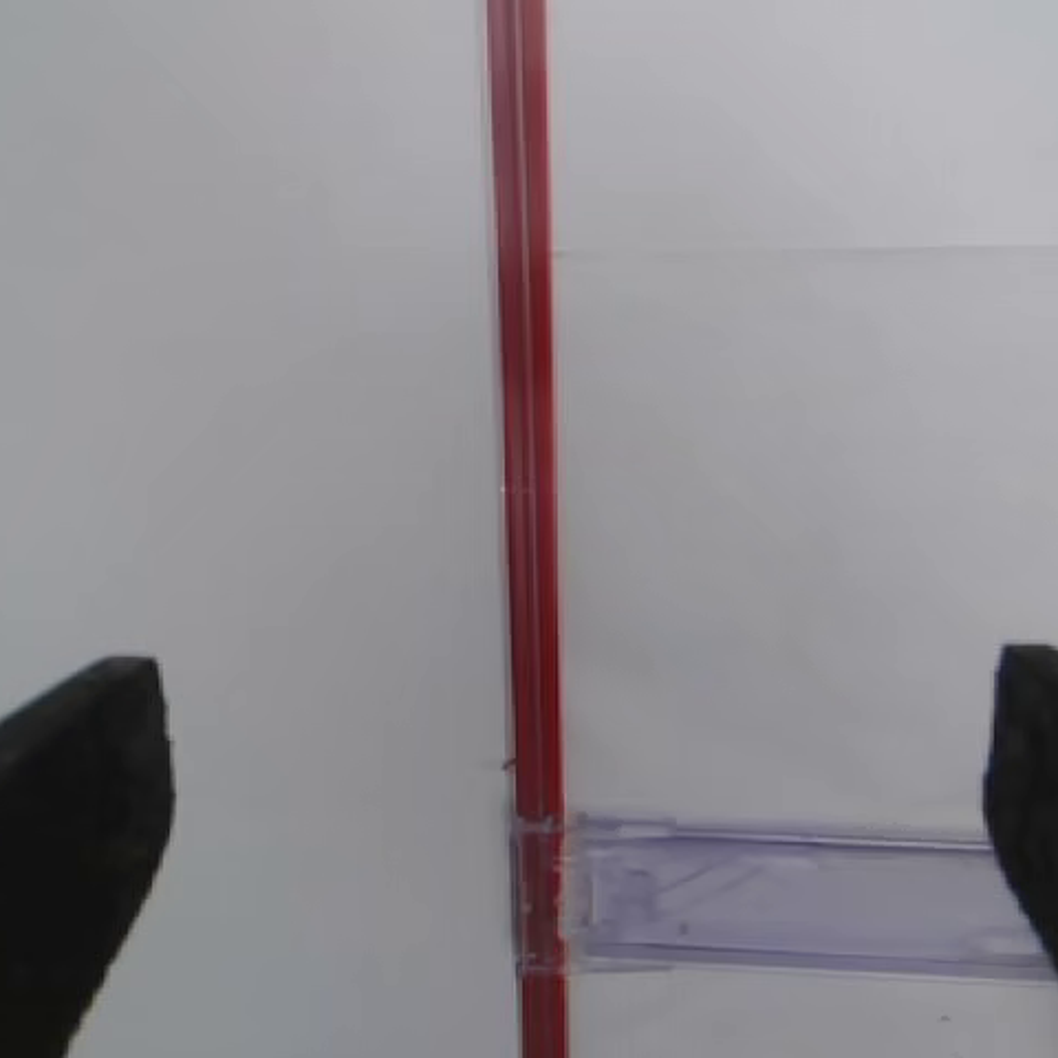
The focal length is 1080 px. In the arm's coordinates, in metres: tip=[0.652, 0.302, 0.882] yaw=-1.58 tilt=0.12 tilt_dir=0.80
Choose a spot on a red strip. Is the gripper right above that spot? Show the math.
Red strip: at (543, 946)
Going straight down, the gripper lands at: (615, 470)
Gap right in the image: about -0.016 m
Gap up in the image: about -0.118 m
Image right, in the arm's axes = (cos(yaw), sin(yaw)) = (cos(-1.58), sin(-1.58)) = (-0.009, -1.000)
Image up, in the arm's axes = (-sin(yaw), cos(yaw)) = (1.000, -0.009)
Move = gap right * image right + gap up * image up = -0.016 * (-0.009, -1.000) + (-0.118) * (1.000, -0.009) = (-0.118, 0.017) m
Target = tip + move = (0.652, 0.302) + (-0.118, 0.017) = (0.534, 0.319) m
Distance to move = sqrt((-0.118)^2 + 0.017^2) = 0.119 m
Lined up (within 0.02 m)? 0.119 >= 0.02, so no
